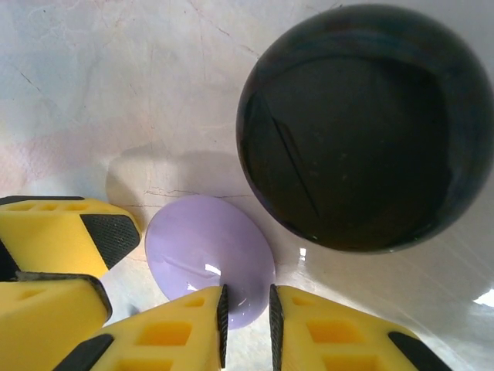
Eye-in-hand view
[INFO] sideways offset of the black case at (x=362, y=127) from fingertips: 0.019 meters right
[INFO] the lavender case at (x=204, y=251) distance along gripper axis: 0.008 meters
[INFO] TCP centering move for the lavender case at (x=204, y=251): 0.014 meters left, 0.012 meters up
